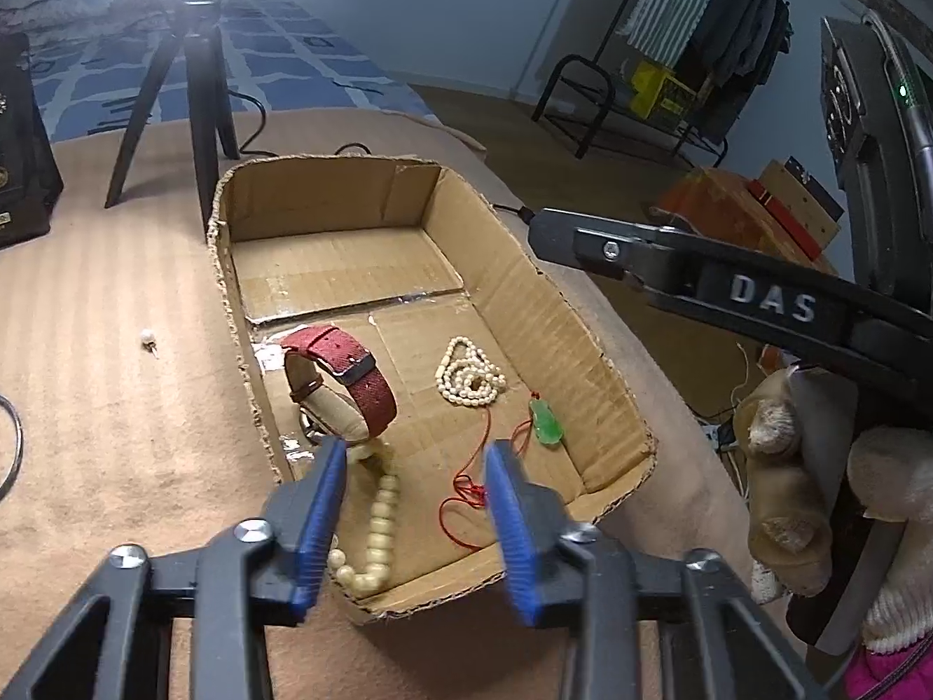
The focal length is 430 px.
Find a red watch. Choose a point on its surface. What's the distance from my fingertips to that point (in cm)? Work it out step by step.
Where the fingertips would meet: at (412, 453), depth: about 13.1 cm
Red watch: at (332, 348), depth: about 18.1 cm
Forward = object depth - fingertip depth = 18.1 - 13.1 = 5.0 cm
Right of the fingertips: about -3.4 cm
Down from the fingertips: about -3.1 cm
Total distance = sqrt(forward^2 + right^2 + down^2) = sqrt(5.0^2 + (-3.4)^2 + (-3.1)^2) = 6.8 cm
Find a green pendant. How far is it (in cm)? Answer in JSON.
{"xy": [546, 427], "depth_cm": 24.5}
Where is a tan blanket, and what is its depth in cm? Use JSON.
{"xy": [141, 449], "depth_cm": 18.3}
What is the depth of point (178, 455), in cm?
18.9
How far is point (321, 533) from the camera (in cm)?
7.9
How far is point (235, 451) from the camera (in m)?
0.200
